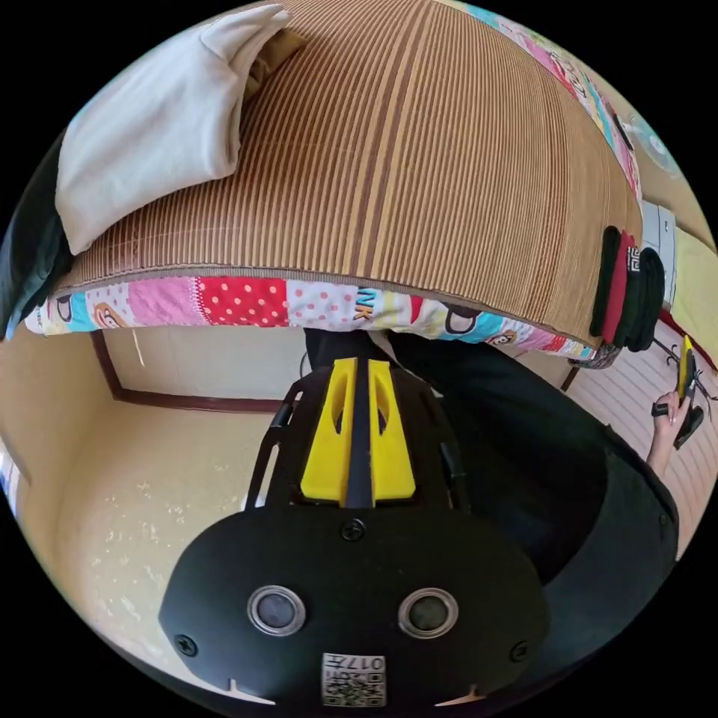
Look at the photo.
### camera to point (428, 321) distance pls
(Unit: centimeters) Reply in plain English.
Relative to the camera, point (428, 321) sits at a depth of 43.0 centimeters.

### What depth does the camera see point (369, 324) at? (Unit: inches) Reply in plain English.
Looking through the camera, point (369, 324) is about 17.1 inches away.

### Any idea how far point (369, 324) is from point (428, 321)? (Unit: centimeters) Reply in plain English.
The distance of point (369, 324) from point (428, 321) is about 12.4 centimeters.

